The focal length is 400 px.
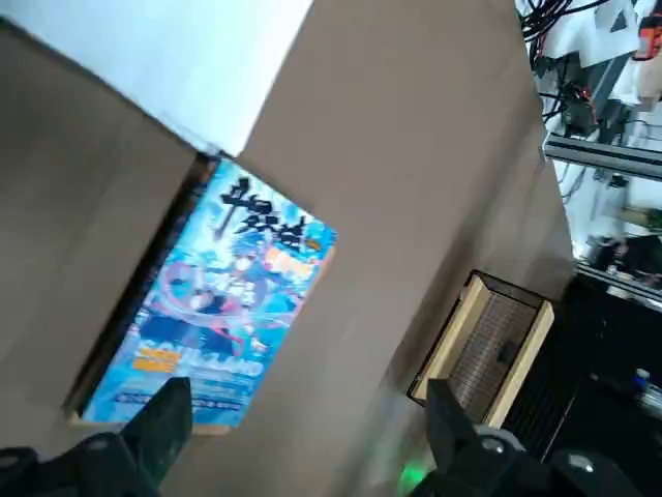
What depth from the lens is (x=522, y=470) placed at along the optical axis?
9.1 cm

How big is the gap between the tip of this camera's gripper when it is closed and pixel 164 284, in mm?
175

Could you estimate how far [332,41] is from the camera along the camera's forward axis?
360 mm

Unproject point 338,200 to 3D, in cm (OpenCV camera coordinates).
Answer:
(0.7, -6.0, 44.6)

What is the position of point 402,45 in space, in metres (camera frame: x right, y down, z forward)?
(0.076, -0.226, 0.431)

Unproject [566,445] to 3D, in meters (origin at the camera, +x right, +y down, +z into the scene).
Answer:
(0.996, 0.816, 1.695)

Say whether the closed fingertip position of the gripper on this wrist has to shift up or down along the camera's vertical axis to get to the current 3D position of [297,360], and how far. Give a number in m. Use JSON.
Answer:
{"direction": "down", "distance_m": 0.081}

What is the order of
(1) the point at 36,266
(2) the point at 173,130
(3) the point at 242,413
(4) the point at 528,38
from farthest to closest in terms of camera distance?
(4) the point at 528,38 > (3) the point at 242,413 > (2) the point at 173,130 > (1) the point at 36,266

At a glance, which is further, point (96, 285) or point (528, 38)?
point (528, 38)

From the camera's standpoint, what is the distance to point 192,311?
31.2cm

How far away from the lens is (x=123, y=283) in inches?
11.81

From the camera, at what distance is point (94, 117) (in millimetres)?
247

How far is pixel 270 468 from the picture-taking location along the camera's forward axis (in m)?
0.537

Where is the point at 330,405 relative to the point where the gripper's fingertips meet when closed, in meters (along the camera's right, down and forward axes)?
(0.005, 0.175, 0.443)

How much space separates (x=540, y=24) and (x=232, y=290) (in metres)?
0.680

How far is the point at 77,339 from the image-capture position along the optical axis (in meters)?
0.288

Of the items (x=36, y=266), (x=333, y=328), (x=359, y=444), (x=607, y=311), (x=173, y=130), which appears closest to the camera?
(x=36, y=266)

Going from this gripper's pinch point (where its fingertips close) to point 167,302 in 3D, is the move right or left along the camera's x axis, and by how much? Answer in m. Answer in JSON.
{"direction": "left", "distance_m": 0.113}

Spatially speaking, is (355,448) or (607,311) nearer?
(355,448)

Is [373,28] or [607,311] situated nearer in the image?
[373,28]

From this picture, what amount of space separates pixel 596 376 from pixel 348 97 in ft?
6.075

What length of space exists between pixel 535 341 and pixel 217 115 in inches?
28.40

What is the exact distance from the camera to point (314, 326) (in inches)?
19.63

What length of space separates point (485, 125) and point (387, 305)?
0.332 m

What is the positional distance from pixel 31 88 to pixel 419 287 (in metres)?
0.574

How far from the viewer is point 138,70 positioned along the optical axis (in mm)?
255

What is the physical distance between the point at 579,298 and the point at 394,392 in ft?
4.808
